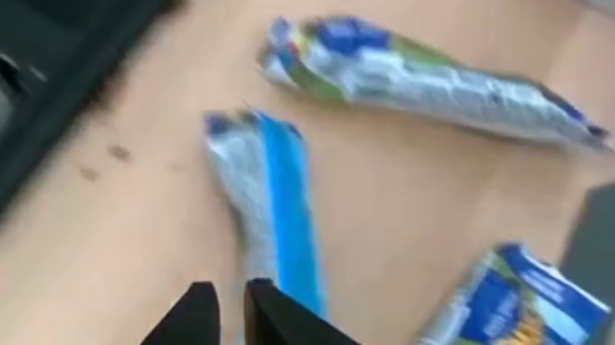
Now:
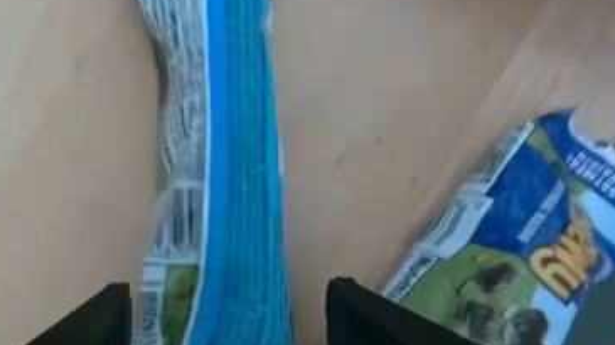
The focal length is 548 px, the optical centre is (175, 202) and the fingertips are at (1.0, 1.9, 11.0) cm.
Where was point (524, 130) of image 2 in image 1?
[489, 258]
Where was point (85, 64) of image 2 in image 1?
[189, 227]
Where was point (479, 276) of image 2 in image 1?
out of view
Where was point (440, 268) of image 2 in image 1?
out of view
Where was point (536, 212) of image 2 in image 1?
[495, 314]
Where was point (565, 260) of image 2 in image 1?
out of view
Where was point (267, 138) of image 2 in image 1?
[314, 273]
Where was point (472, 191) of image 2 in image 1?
[454, 301]
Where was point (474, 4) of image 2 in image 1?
[447, 172]
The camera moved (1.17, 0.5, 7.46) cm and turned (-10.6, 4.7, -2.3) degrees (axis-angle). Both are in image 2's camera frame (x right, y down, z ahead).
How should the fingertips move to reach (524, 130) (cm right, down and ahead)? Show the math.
Same point in image 1: (489, 258)
Lens distortion: small
With the camera's turn undone = (489, 258) rotated by (10.6, -4.7, 2.3) degrees = (430, 167)
Disparity in x = 430 - 524 = -94 px
Pixels from centre = 430 - 175 = 255 px
Depth = (focal length * move right - pixels from centre * move ahead) / disparity = (548 * 1.17 - 255 * 7.46) / (-94) = (641.16 - 1902.3) / (-94) = -1261.14 / (-94) = 13.4 cm
Right of the camera ~ 8.7 cm
Down from the camera ~ -1.8 cm
Offset = (right, down, depth) - fingertips = (8.7, -1.8, 13.4) - (1.0, 1.9, 11.0) = (7.7, -3.7, 2.4) cm
Between the fingers? no
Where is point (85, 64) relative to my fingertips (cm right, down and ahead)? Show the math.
Same point in image 1: (189, 227)
Lens distortion: small
With the camera's turn undone = (189, 227) rotated by (10.6, -4.7, 2.3) degrees = (145, 125)
Disparity in y = 125 - 64 = 61 px
Pixels from centre = 125 - 202 = -77 px
Depth = (focal length * move down - pixels from centre * move ahead) / disparity = (548 * 0.5 - (-77) * 7.46) / 61 = (274 - (-574.42)) / 61 = 848.42 / 61 = 13.9 cm
Right of the camera = (x - centre x) * depth / focal length = (85 - 175) * 13.9 / 548 = -2.3 cm
Down from the camera = (y - centre y) * depth / focal length = (64 - 202) * 13.9 / 548 = -3.5 cm
Offset = (right, down, depth) - fingertips = (-2.3, -3.5, 13.9) - (1.0, 1.9, 11.0) = (-3.3, -5.4, 2.9) cm
Between the fingers? no
